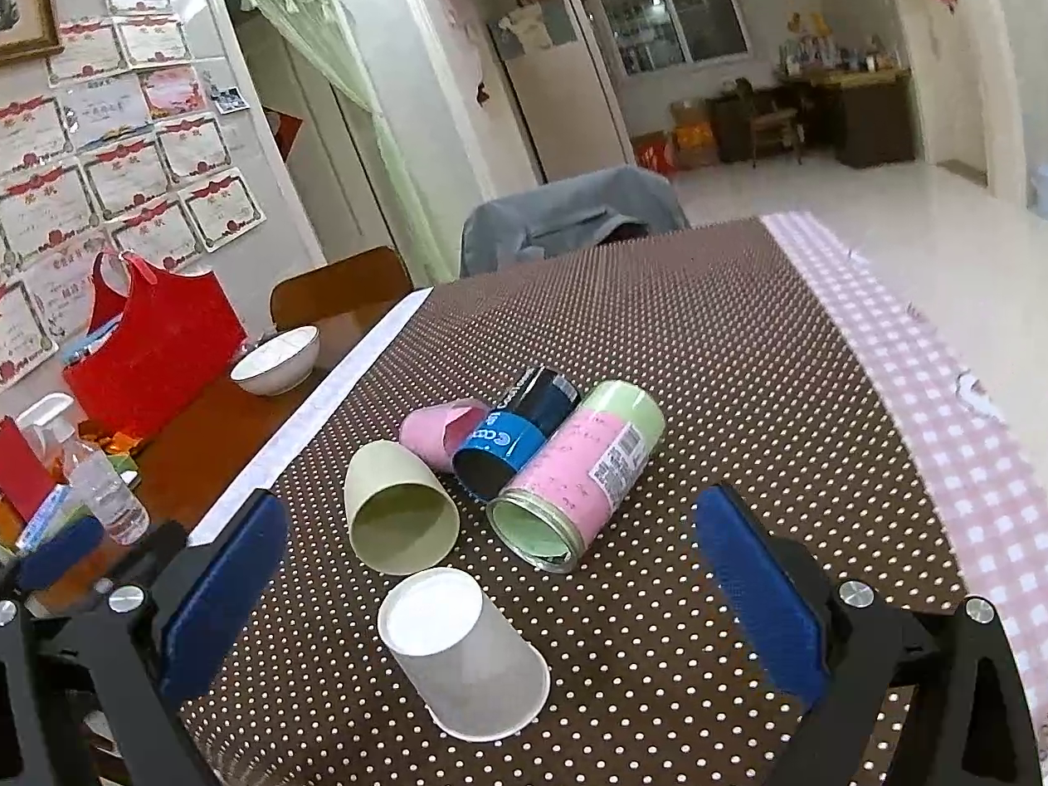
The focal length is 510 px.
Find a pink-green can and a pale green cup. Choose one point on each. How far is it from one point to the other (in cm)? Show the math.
Pink-green can: at (576, 476), depth ≈ 30.2 cm
Pale green cup: at (398, 513), depth ≈ 38.4 cm
Gap across the image ≈ 13.5 cm
Depth gap = 38.4 - 30.2 = 8.2 cm
Straight-line distance = sqrt(gap across the image^2 + depth gap^2) = sqrt(13.5^2 + 8.2^2) = 15.8 cm
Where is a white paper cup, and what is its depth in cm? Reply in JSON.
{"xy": [464, 650], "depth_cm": 19.7}
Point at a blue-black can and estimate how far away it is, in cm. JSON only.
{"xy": [518, 434], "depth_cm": 36.9}
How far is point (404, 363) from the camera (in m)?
0.704
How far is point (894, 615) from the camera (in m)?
0.054
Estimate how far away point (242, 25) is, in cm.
199.1
